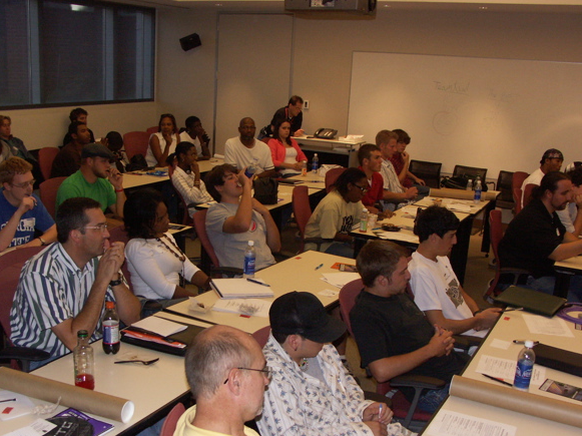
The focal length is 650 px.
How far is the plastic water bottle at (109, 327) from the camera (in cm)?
304.5
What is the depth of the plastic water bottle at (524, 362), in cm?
295.1
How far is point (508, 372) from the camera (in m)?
3.154
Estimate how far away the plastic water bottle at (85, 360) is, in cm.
280.1
